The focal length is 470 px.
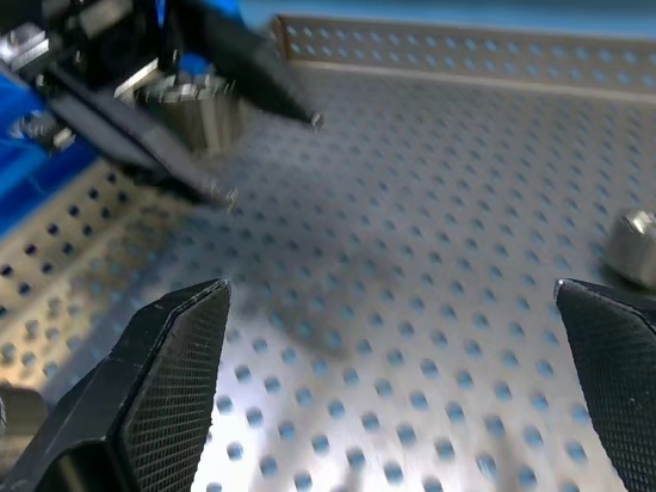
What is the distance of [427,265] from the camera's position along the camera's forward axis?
0.789ft

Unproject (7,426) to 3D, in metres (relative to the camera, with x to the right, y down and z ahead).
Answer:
(-0.116, 0.066, 0.172)

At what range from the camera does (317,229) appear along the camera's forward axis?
266 mm

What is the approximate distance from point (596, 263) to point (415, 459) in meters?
0.133

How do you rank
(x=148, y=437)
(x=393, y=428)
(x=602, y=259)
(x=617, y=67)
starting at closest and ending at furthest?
(x=148, y=437) → (x=393, y=428) → (x=602, y=259) → (x=617, y=67)

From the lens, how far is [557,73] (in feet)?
1.099

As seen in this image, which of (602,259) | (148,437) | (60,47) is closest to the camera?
(148,437)

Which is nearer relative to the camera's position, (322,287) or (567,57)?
(322,287)

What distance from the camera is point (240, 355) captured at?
8.62 inches

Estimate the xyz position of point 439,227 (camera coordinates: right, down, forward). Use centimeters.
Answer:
(6.1, -1.0, 25.7)

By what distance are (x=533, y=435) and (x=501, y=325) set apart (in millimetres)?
50

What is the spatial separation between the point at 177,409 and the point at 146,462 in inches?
0.42

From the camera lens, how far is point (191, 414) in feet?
0.259

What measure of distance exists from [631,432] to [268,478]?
142mm

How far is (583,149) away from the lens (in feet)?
0.939

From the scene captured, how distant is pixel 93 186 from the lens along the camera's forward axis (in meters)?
0.270

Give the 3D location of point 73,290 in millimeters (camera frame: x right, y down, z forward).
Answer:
(-138, 24, 255)

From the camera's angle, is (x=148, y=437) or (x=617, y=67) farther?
(x=617, y=67)

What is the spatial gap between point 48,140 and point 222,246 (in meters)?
0.115

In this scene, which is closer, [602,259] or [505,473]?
[505,473]

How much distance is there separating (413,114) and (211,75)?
0.180m

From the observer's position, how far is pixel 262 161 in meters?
0.314

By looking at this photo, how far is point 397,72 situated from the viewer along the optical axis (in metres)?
0.375
